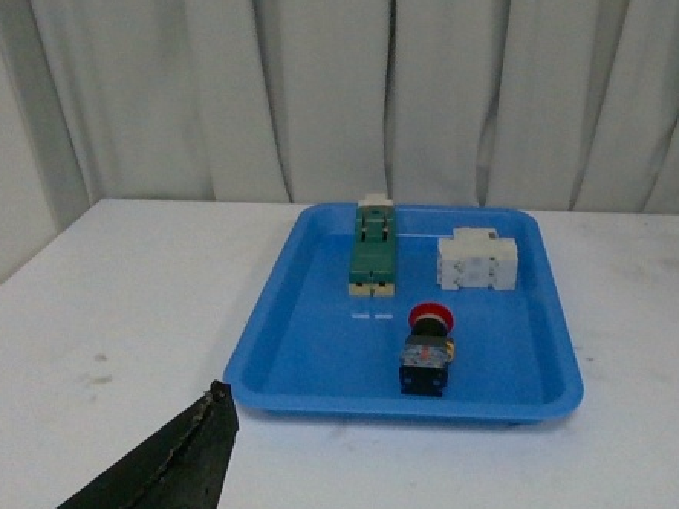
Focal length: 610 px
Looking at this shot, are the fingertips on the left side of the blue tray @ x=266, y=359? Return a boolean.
false
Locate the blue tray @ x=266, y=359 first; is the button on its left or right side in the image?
right
